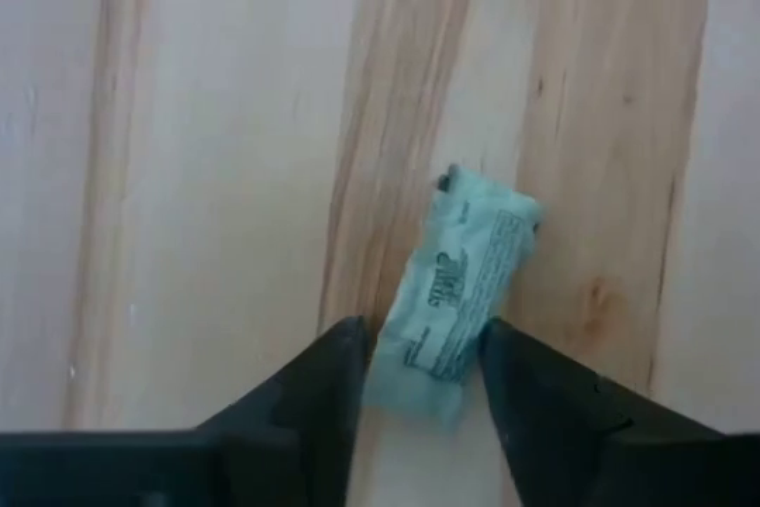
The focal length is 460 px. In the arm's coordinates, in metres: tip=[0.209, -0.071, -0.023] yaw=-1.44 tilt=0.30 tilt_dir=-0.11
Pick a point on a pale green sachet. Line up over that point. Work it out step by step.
Pale green sachet: pixel (482, 223)
Going straight down, the gripper lands at: (423, 337)
Gap right in the picture ≈ 0.007 m
Gap up in the picture ≈ 0.027 m
Picture right, in the arm's axes = (cos(yaw), sin(yaw)) = (cos(-1.44), sin(-1.44)) = (0.130, -0.991)
Picture up, in the arm's axes = (-sin(yaw), cos(yaw)) = (0.991, 0.130)
Move = gap right × picture right + gap up × picture up = 0.007 × (0.130, -0.991) + 0.027 × (0.991, 0.130) = (0.028, -0.003) m
New position = tip + move = (0.209, -0.071) + (0.028, -0.003) = (0.237, -0.074) m
Distance to move = √(0.028² + (-0.003)²) = 0.028 m
Lined up before moving (within 0.02 m)? 0.028 ≥ 0.02, so no
